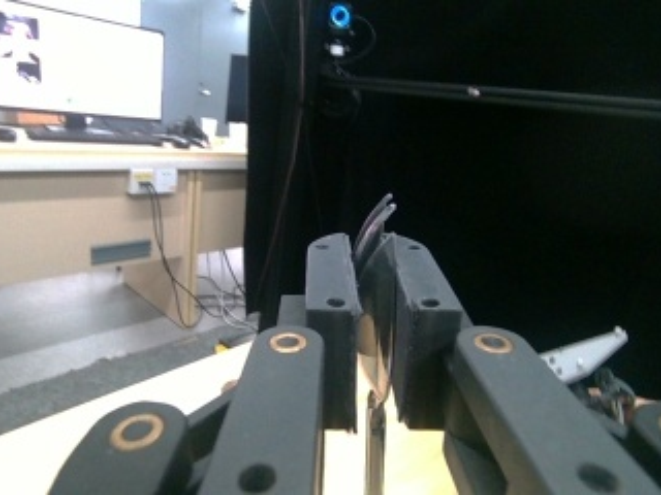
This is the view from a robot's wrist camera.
**Of the two, the point at [639, 93] and the monitor seen at [71, 62], which is closest to the camera?**
The point at [639, 93]

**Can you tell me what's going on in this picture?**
A dark robotic gripper holds a shiny, slender object above a light-coloured surface, with a black curtain and an office desk in the background.

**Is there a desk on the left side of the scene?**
Yes, there is a light-coloured desk on the left.

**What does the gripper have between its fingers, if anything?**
It is holding a shiny, slender metallic-looking object, possibly a utensil.

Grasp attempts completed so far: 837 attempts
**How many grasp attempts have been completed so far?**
837 attempts

**how far away is the point at [197, 366] from the camera in this shot
[m]**
~0.60 metres

